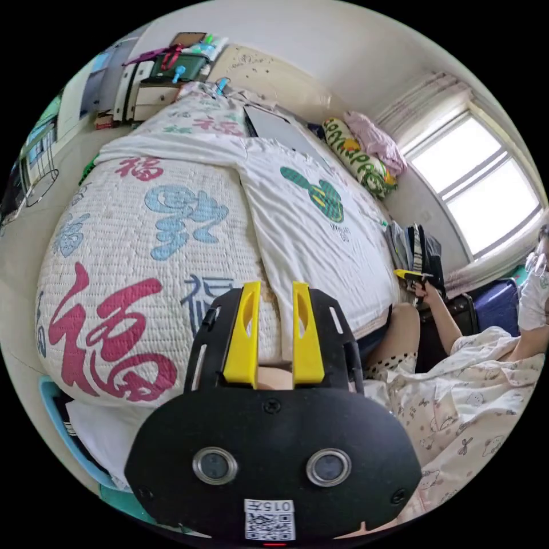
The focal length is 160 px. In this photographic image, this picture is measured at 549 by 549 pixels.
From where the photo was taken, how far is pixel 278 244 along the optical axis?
352mm

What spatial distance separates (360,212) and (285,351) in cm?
87.9

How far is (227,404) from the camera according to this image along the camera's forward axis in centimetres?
4.5

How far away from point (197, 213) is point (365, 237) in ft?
2.161

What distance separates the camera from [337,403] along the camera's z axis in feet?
0.148

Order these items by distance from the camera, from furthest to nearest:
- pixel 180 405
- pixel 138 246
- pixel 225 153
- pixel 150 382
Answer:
pixel 225 153, pixel 138 246, pixel 150 382, pixel 180 405

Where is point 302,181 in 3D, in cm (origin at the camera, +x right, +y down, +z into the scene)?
(9.4, -37.2, 54.1)

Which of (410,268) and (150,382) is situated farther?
(410,268)

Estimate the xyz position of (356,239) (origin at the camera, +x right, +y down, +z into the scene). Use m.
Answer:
(0.310, -0.158, 0.575)

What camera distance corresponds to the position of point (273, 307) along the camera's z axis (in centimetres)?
28.7

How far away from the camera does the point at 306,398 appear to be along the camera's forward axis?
0.048m

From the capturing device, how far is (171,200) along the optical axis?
268 millimetres

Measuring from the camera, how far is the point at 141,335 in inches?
6.32

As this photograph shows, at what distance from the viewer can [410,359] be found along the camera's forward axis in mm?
454

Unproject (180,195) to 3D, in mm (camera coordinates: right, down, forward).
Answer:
(-210, -181, 284)

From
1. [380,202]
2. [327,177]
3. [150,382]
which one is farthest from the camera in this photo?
[380,202]

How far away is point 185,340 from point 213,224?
8.88 inches

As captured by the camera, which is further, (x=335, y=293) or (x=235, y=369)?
(x=335, y=293)

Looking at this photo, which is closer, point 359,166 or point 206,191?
point 206,191

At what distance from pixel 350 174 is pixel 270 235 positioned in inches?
60.16

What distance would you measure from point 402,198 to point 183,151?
2.156m

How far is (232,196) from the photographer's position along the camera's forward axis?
1.172 feet

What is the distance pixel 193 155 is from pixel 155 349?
0.485 metres
